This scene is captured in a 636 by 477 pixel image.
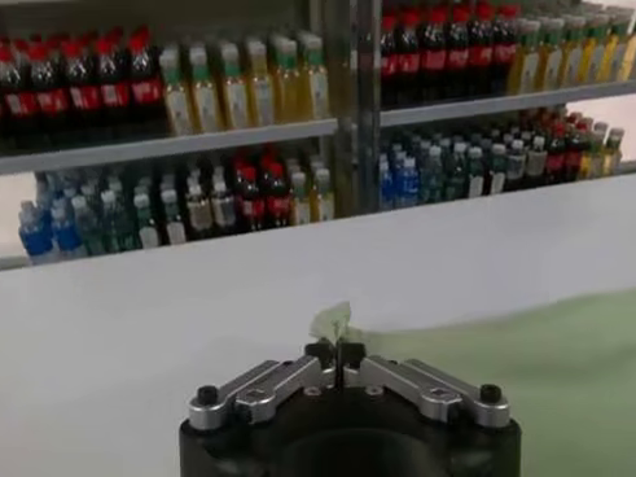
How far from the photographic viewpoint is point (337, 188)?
1.25m

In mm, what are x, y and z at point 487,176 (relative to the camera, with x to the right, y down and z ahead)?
(536, -194, 1365)

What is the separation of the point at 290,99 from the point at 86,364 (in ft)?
3.04

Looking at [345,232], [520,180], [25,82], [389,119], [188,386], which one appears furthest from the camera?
[520,180]

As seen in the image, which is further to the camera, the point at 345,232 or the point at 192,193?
the point at 192,193

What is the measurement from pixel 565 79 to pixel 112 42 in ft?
4.12

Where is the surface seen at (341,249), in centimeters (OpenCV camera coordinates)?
(2.3, 1.1, 43.8)

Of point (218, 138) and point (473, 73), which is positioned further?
point (473, 73)

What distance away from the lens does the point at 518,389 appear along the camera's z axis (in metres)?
0.29

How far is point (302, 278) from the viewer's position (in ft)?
1.31

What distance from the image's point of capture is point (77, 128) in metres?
1.03

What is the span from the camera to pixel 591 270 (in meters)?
0.39

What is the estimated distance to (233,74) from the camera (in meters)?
1.06

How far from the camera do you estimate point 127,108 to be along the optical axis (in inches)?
40.44

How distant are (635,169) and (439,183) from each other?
166.1 cm

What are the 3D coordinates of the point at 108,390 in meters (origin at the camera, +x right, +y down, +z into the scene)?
(-0.147, 0.107, 0.293)

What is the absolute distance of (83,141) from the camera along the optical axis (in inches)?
40.84

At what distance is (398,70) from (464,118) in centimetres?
45.5

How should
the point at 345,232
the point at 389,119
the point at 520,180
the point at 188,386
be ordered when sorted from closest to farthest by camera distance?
the point at 188,386
the point at 345,232
the point at 389,119
the point at 520,180

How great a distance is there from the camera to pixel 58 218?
1098 millimetres

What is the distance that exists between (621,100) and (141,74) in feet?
6.89

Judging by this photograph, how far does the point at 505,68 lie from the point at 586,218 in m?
0.92

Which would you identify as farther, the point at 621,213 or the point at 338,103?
the point at 338,103
